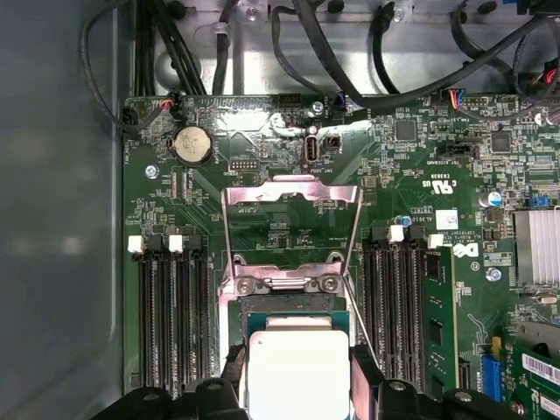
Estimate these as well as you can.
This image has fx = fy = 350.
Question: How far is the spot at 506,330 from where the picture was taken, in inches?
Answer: Approximately 7.8 inches.

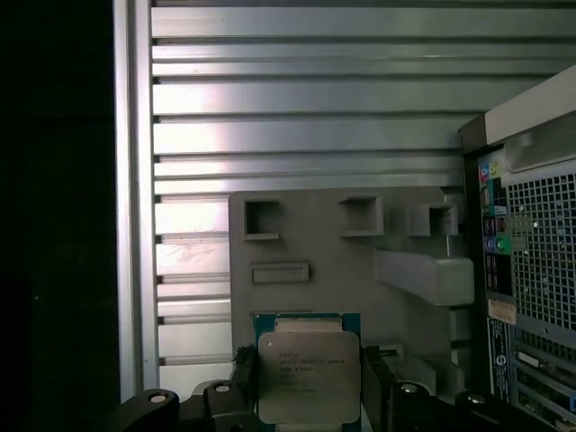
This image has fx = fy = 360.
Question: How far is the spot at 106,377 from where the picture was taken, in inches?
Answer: Approximately 44.5 inches.

